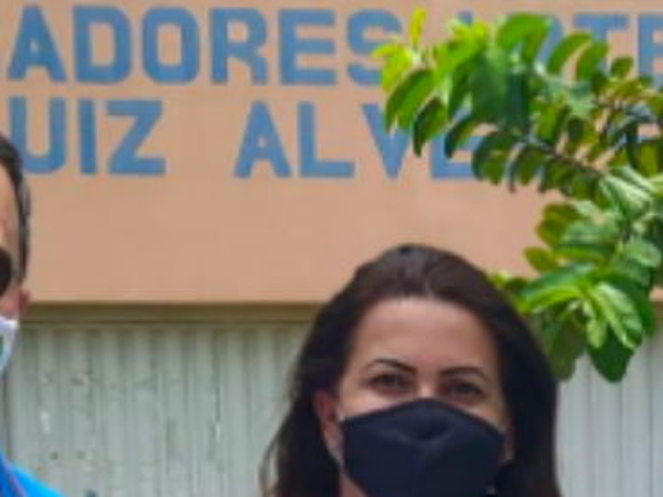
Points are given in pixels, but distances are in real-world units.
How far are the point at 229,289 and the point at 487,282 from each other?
3.95 metres

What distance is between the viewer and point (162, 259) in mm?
7139

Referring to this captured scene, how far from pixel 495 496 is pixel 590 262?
590mm

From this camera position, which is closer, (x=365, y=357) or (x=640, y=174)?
(x=365, y=357)

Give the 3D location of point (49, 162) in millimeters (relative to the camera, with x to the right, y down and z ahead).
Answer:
(-838, -256, 7079)

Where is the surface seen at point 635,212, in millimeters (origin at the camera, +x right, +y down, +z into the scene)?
(485, -57, 3768)

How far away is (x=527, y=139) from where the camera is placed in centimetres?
398

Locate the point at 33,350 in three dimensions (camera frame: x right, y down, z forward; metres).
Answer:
(-0.91, 0.31, 7.28)

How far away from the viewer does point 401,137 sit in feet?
23.5

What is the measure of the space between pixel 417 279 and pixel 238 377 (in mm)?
4205

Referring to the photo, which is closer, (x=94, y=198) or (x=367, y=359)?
(x=367, y=359)

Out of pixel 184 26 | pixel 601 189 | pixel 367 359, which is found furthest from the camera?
pixel 184 26

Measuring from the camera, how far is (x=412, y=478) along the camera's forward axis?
303cm

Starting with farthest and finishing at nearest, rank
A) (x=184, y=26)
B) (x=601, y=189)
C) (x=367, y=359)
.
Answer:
(x=184, y=26)
(x=601, y=189)
(x=367, y=359)

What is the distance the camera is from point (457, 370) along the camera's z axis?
3.12 metres

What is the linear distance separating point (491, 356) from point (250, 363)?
4.22 meters

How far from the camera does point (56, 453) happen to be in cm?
729

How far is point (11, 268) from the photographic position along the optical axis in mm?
2894

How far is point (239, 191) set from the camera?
23.4 ft

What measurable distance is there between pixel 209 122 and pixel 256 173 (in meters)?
0.20

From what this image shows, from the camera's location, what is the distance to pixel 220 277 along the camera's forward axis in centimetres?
716

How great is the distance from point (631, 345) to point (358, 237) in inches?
143

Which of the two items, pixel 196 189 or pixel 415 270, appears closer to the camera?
pixel 415 270
